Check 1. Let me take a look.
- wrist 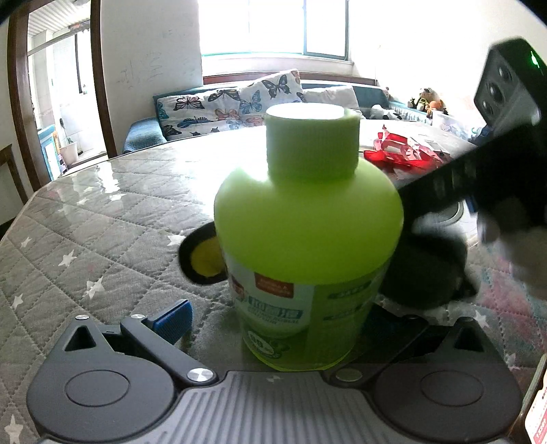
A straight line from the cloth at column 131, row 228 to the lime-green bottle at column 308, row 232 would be 0.22 m long.
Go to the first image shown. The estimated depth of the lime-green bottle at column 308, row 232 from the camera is 0.07 m.
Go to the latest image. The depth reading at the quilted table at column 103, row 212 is 0.26 m.
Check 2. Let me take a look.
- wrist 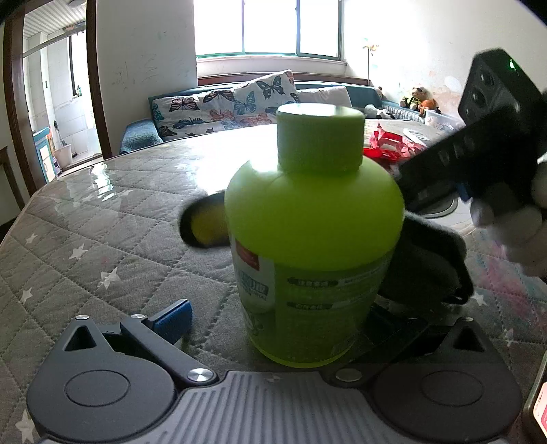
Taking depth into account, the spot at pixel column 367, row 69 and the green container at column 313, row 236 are 3.22 m apart.
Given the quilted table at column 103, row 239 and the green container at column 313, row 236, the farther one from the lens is the quilted table.
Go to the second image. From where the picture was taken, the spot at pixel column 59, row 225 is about 0.24 m away.
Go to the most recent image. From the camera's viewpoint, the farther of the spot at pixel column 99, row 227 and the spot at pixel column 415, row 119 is the spot at pixel column 415, row 119.
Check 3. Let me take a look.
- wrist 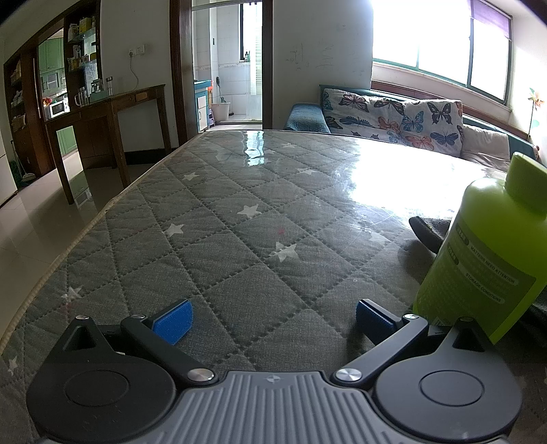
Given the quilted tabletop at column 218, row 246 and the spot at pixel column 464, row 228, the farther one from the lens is the quilted tabletop at column 218, row 246.
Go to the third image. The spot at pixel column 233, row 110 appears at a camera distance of 3.58 m.
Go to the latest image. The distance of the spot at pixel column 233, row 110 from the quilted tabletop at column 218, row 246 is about 4.01 m.
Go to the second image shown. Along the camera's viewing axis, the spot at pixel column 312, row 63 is 2.42 m out.
